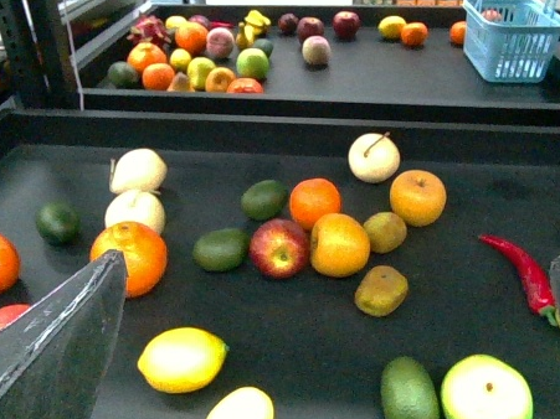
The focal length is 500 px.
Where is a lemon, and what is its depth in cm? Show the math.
Location: (184, 361)
Edges: (147, 343), (215, 377)
Span in pixels = sqrt((215 - 147)**2 + (377 - 343)**2) = 76 px
Physical span ~ 8.3 cm
Distance = focal length * physical span / span in pixels = 500 * 8.3 / 76 = 54.6 cm
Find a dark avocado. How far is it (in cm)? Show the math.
Location: (221, 248)
Edges: (193, 249), (247, 249)
Span in pixels = 247 - 193 = 54 px
Physical span ~ 7.6 cm
Distance = focal length * physical span / span in pixels = 500 * 7.6 / 54 = 70.4 cm
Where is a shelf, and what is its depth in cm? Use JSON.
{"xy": [457, 321], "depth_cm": 61.6}
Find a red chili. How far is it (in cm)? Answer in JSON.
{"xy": [524, 273], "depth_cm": 66.2}
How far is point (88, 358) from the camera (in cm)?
8.6
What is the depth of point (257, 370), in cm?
56.5
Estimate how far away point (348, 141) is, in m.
0.95
